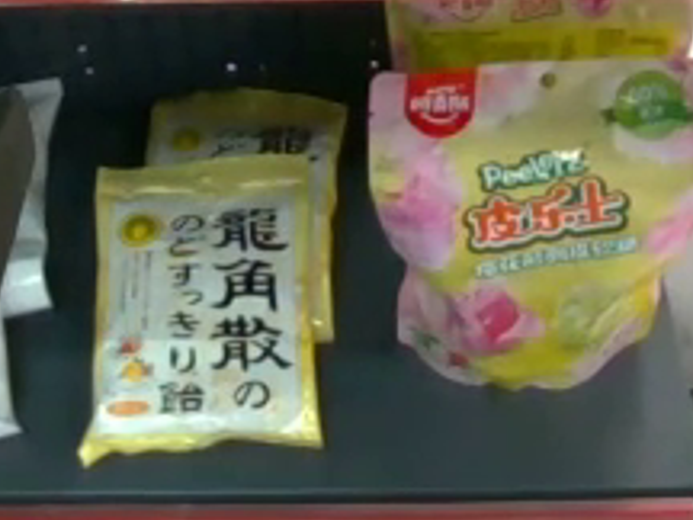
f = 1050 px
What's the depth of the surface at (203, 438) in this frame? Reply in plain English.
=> The surface at (203, 438) lies at roughly 607 millimetres from the camera.
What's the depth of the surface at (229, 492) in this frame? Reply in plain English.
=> The surface at (229, 492) lies at roughly 607 millimetres from the camera.
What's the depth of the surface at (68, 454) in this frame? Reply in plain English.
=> The surface at (68, 454) lies at roughly 610 millimetres from the camera.
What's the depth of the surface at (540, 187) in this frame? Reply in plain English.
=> The surface at (540, 187) lies at roughly 528 millimetres from the camera.
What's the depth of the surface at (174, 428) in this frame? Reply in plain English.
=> The surface at (174, 428) lies at roughly 603 millimetres from the camera.
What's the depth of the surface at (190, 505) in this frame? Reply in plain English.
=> The surface at (190, 505) lies at roughly 606 millimetres from the camera.
